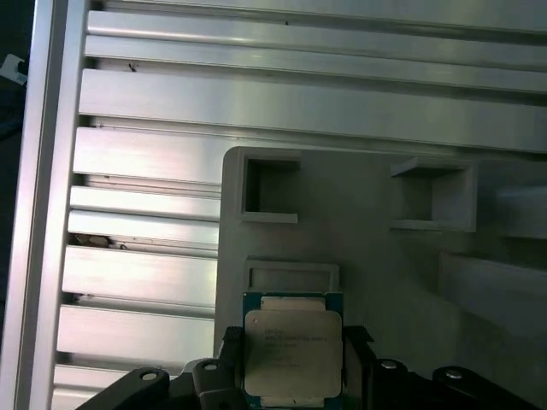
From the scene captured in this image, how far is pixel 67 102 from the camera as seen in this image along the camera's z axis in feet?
0.734

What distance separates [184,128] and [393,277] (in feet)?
0.545

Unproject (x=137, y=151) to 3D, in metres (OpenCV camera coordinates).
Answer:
(-0.089, -0.039, 0.223)

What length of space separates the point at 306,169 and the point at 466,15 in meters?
0.148

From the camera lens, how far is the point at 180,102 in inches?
8.78

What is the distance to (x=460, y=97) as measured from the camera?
22.2 centimetres

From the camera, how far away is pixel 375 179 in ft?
0.700

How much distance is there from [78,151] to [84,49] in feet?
0.226

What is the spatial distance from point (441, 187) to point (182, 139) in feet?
0.538

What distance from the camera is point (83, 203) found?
223 mm

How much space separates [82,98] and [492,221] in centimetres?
27.8

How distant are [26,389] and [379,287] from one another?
23.9 cm

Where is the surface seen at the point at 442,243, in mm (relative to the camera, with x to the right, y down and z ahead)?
(108, 21, 213)

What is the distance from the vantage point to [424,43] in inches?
8.72

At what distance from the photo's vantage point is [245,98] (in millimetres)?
223

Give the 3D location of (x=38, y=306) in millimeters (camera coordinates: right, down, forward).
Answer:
(-154, 64, 221)

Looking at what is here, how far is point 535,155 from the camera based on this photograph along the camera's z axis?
22.1 centimetres

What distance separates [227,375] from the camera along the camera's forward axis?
0.107 m
